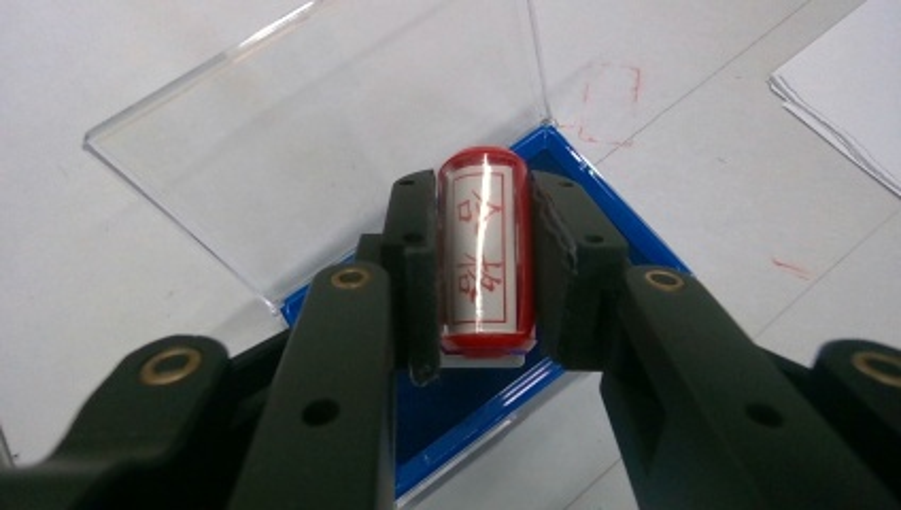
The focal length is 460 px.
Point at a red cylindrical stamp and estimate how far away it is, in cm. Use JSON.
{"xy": [485, 256], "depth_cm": 10.2}
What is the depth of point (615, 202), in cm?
17.8
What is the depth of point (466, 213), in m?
0.106
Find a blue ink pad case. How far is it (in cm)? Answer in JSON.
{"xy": [640, 230], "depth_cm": 17.3}
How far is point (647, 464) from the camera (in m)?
0.069
